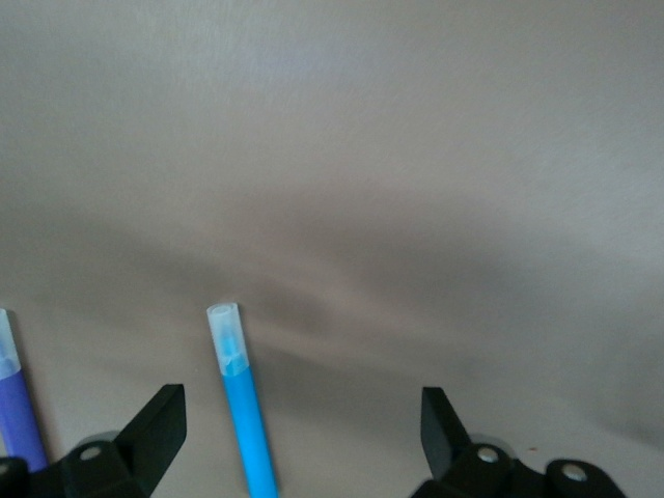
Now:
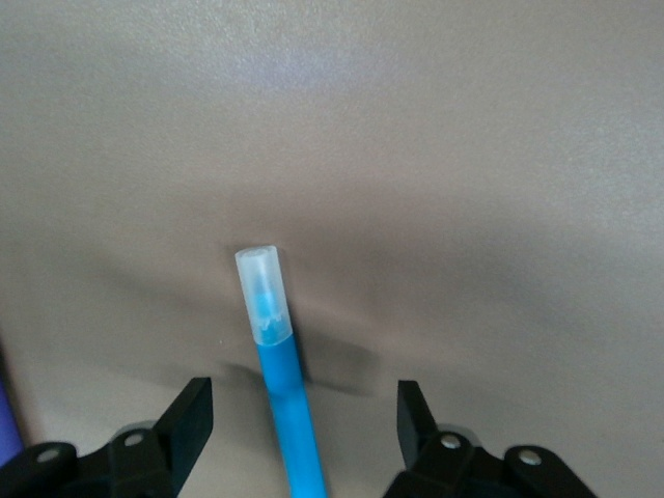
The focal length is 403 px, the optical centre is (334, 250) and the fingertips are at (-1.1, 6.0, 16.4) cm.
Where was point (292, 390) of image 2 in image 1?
[248, 407]
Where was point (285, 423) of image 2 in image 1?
[244, 435]
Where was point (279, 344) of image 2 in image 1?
[239, 374]
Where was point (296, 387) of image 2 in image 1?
[252, 405]
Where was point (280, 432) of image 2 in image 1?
[241, 442]
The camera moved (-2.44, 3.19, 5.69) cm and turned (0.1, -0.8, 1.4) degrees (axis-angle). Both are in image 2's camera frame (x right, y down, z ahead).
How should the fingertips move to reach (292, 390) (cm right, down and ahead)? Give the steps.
Match in image 1: (248, 407)
Lens distortion: small
Without the rotation = (248, 407) rotated by (-0.1, 0.8, -1.4) degrees = (258, 409)
Disparity in x = 258 - 292 = -34 px
Pixels from centre = 258 - 334 = -76 px
Depth = (focal length × move right - pixels from centre × move ahead) / disparity = (403 × (-2.44) - (-76) × 5.69) / (-34) = (-983.32 - (-432.44)) / (-34) = -550.88 / (-34) = 16.2 cm
Right of the camera = (x - centre x) × depth / focal length = (292 - 334) × 16.2 / 403 = -1.7 cm
Down from the camera = (y - centre y) × depth / focal length = (390 - 250) × 16.2 / 403 = 5.6 cm
From the fingertips = (right, down, depth) - fingertips = (-1.7, 5.6, 16.2) - (-1.1, 6.0, 16.4) = (-0.6, -0.4, -0.2) cm
Between the fingers? yes
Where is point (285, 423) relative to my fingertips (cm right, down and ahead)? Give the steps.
Match in image 1: (244, 435)
Lens distortion: small
Without the rotation = (244, 435) rotated by (-0.1, 0.8, -1.4) degrees = (254, 437)
Disparity in x = 254 - 285 = -31 px
Pixels from centre = 254 - 334 = -80 px
Depth = (focal length × move right - pixels from centre × move ahead) / disparity = (403 × (-2.44) - (-80) × 5.69) / (-31) = (-983.32 - (-455.2)) / (-31) = -528.12 / (-31) = 17.0 cm
Right of the camera = (x - centre x) × depth / focal length = (285 - 334) × 17.0 / 403 = -2.1 cm
Down from the camera = (y - centre y) × depth / focal length = (423 - 250) × 17.0 / 403 = 7.3 cm
From the fingertips = (right, down, depth) - fingertips = (-2.1, 7.3, 17.0) - (-1.1, 6.0, 16.4) = (-1.0, 1.3, 0.6) cm
Between the fingers? maybe
